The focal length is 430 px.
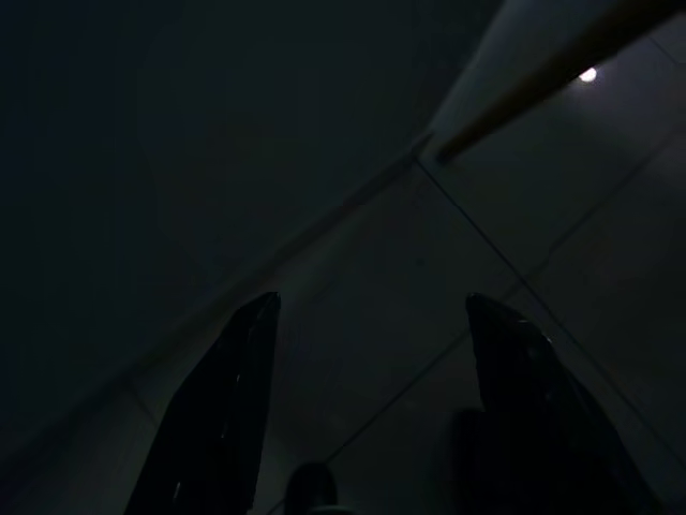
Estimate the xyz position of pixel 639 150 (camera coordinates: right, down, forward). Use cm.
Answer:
(56.7, -20.6, 81.1)

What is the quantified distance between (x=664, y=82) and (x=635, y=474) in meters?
1.06

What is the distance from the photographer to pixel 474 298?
10.9 cm

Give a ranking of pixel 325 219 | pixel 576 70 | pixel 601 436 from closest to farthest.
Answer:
pixel 601 436 < pixel 576 70 < pixel 325 219

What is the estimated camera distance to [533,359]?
0.262ft

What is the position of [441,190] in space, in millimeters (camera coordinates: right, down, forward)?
(163, -113, 717)

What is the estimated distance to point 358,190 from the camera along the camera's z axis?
1.987ft

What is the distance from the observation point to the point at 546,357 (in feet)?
0.26

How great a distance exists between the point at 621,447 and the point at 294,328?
610 mm

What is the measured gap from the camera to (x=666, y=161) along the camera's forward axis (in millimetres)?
814

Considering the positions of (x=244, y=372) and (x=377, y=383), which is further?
(x=377, y=383)

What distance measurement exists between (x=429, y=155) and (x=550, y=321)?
33.2 centimetres

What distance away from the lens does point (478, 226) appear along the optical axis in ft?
2.29

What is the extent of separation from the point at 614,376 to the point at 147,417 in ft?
2.35

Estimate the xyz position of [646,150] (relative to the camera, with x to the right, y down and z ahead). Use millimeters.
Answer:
(584, -207, 815)

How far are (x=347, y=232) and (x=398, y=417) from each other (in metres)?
0.29

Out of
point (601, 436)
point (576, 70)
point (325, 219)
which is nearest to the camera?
point (601, 436)

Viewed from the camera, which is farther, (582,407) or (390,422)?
(390,422)

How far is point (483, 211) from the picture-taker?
0.71 metres

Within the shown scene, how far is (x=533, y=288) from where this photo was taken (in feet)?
2.25

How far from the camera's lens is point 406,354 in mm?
669

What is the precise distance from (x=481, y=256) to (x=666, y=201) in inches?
16.08

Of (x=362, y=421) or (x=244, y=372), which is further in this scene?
(x=362, y=421)
